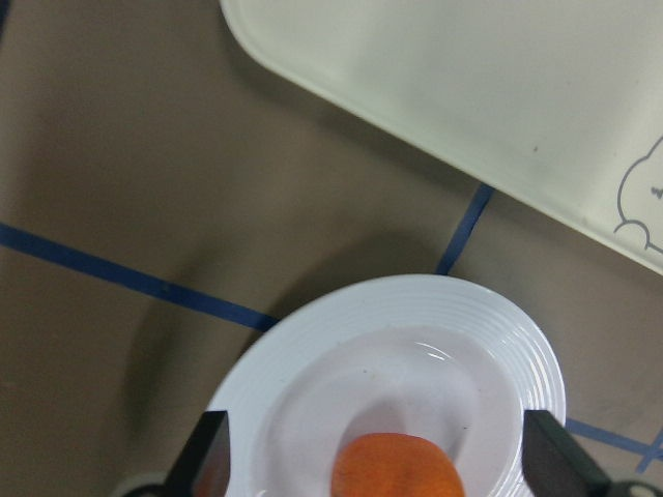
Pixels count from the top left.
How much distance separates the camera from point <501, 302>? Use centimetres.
~25.4 cm
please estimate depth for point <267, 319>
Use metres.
~0.259 m
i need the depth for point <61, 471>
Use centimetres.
~25.7 cm
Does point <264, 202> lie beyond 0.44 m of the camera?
no
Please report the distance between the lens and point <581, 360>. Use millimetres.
~325 mm
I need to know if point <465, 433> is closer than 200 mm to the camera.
no
